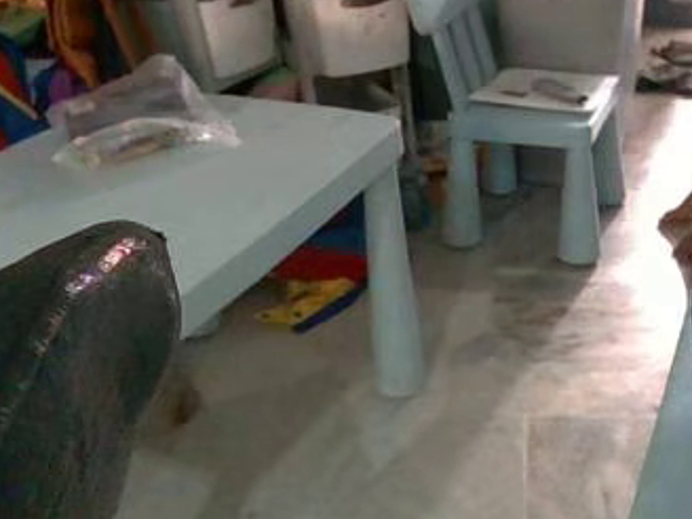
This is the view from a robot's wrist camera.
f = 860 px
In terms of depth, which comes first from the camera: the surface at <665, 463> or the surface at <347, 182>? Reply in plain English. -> the surface at <665, 463>
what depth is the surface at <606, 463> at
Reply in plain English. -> It's 1136 mm away.
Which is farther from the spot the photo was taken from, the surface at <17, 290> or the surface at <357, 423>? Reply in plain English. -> It would be the surface at <357, 423>.
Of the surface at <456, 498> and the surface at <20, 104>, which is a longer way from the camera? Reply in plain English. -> The surface at <20, 104> is further away.
